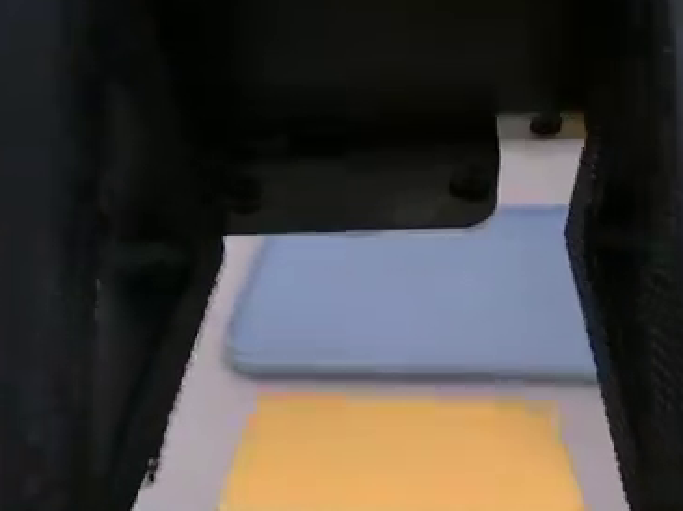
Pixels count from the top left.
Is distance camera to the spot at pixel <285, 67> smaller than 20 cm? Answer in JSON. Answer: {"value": true}
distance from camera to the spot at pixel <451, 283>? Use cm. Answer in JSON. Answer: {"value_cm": 62.6}
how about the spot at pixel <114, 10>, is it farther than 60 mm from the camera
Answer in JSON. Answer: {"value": true}
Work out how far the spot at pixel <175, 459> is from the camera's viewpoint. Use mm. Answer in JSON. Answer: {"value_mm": 461}
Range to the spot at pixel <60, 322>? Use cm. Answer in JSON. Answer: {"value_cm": 7.2}
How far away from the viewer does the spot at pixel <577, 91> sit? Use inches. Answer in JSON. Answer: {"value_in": 4.6}
